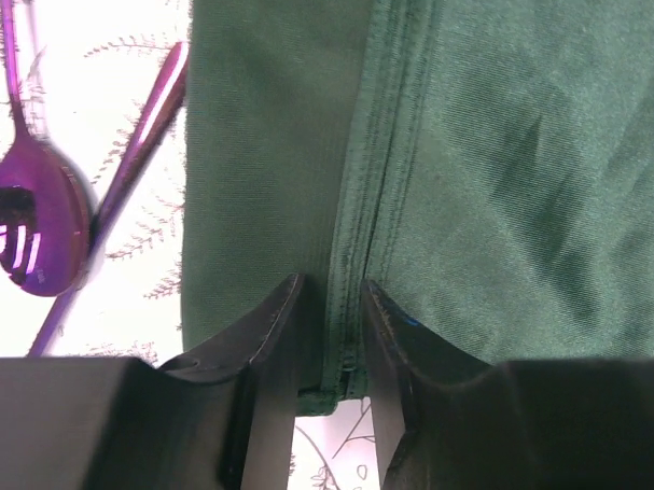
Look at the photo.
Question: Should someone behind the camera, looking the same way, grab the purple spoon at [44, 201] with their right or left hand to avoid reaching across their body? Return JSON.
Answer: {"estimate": "left"}

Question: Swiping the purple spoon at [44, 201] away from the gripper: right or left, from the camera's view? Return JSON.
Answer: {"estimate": "left"}

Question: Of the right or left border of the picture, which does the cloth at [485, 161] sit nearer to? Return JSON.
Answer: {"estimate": "right"}

